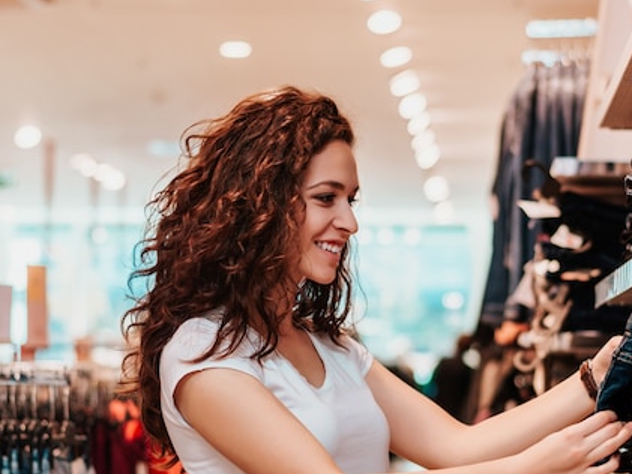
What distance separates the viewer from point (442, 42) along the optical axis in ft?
23.9

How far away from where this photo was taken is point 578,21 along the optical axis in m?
6.54

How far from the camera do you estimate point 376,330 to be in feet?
60.0

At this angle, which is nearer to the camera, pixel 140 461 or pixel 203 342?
pixel 203 342

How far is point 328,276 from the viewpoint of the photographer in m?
2.14

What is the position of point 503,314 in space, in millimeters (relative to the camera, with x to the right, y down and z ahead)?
(750, 309, 4716)

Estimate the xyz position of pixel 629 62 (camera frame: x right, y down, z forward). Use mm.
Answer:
(521, -291, 1964)

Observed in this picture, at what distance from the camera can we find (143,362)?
218 cm

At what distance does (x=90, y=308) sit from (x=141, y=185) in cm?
297

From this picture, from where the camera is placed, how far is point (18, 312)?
645 inches

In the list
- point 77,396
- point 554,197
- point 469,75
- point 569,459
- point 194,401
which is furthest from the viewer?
point 469,75

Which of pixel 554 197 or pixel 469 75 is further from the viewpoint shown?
pixel 469 75

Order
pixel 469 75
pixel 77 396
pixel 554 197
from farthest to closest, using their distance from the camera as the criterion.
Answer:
pixel 469 75 → pixel 77 396 → pixel 554 197

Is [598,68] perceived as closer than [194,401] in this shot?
No

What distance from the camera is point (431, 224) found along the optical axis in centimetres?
1754

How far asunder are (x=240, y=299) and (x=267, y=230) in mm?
134

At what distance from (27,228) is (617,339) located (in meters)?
15.9

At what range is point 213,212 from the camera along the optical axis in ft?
7.07

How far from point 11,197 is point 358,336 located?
1264cm

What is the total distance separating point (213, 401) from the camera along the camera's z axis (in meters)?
1.94

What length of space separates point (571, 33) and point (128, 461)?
156 inches

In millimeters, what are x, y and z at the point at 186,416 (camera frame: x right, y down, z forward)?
(-218, 303, 2000)

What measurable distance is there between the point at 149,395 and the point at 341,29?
510 centimetres
